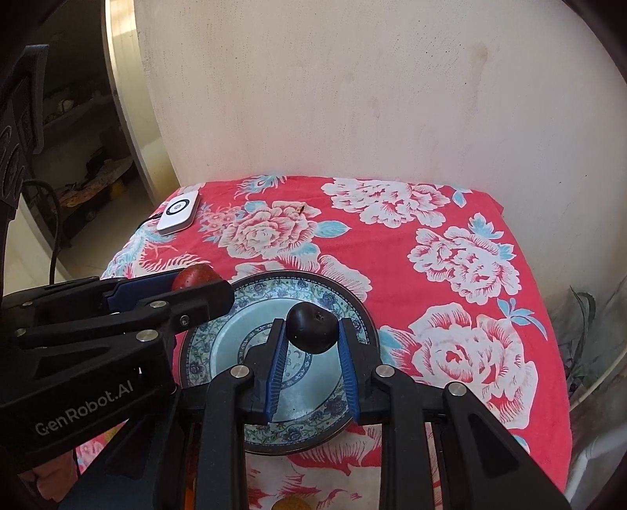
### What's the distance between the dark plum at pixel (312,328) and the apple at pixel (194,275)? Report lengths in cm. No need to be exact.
7cm

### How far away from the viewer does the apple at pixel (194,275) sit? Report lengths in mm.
117mm

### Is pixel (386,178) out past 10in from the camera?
yes

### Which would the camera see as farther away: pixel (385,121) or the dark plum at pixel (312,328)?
pixel (385,121)

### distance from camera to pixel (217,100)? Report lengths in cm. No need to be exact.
28cm

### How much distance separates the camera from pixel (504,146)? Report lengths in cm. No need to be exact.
24cm

